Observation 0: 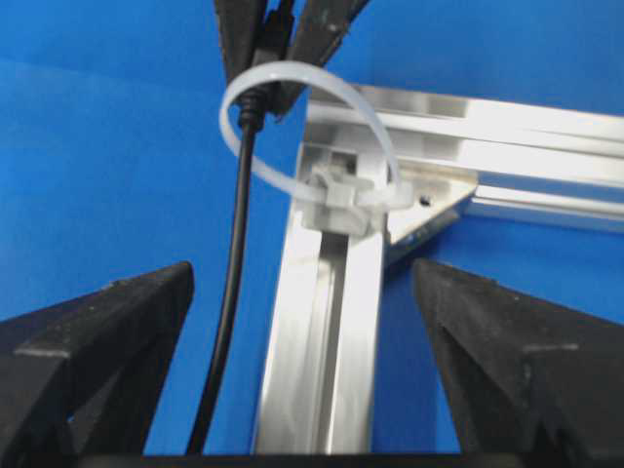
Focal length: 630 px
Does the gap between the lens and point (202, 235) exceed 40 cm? No.
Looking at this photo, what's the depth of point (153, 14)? 25.9 cm.
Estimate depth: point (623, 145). 19.9 cm.
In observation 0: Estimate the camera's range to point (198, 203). 21.7 cm.
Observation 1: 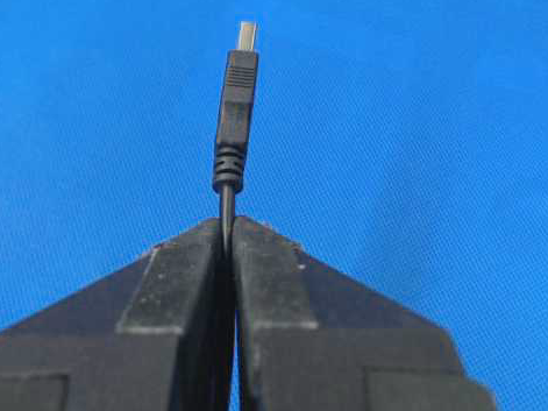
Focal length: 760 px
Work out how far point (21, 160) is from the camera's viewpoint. 25.6 cm.
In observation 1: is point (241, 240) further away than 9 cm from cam Yes.
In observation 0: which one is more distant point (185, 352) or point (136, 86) Point (136, 86).
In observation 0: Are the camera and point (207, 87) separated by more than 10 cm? Yes.
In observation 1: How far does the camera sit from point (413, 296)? 24.2 cm.
